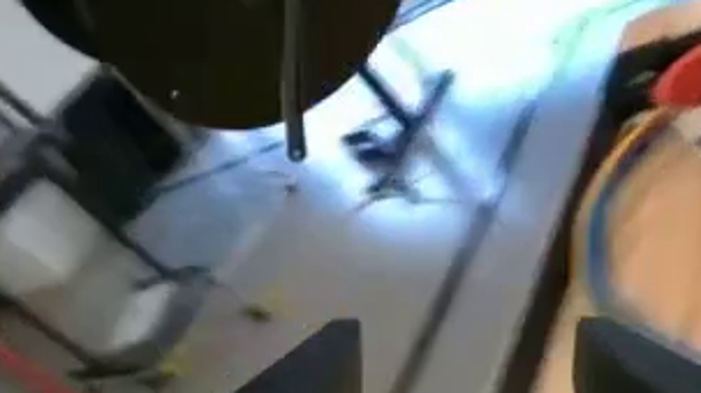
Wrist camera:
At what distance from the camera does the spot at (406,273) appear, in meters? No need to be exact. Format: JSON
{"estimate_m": 2.43}
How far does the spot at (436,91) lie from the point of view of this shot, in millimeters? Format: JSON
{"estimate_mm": 3383}
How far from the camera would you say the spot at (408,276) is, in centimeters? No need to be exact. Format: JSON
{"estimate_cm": 240}
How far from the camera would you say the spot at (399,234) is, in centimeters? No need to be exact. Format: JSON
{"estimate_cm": 266}
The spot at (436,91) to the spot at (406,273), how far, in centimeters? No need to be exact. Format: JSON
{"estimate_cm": 122}
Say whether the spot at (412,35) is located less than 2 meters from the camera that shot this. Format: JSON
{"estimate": false}
